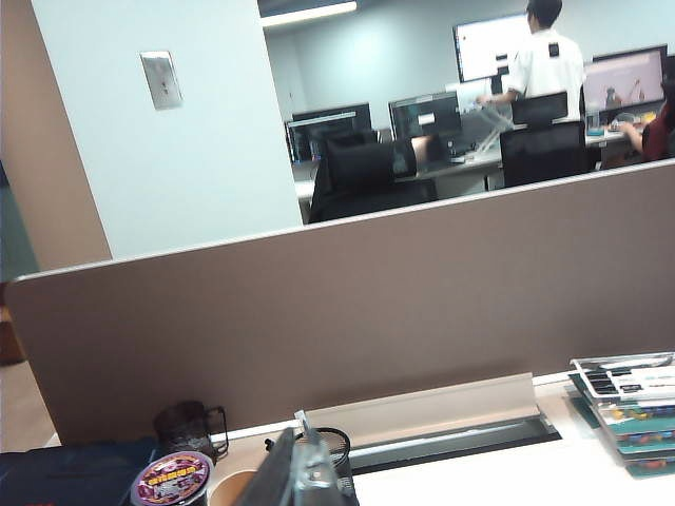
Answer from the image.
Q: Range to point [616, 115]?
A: 400.0 cm
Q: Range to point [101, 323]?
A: 73.6 cm
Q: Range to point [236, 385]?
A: 78.0 cm
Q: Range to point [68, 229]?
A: 200.4 cm
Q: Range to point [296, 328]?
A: 75.6 cm
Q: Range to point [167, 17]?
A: 196.4 cm
